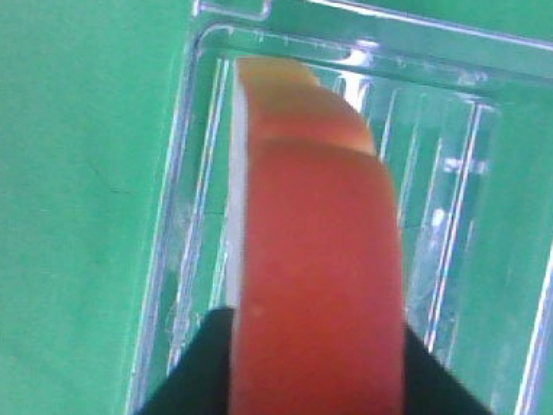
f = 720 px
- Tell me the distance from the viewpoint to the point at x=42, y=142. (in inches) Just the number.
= 9.5
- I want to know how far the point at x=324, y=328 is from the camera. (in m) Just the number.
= 0.081
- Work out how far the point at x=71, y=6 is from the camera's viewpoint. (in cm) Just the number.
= 23.4
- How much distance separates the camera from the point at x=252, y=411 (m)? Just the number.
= 0.079
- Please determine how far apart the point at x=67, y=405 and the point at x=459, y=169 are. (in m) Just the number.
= 0.169
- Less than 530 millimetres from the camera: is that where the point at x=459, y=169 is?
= Yep.
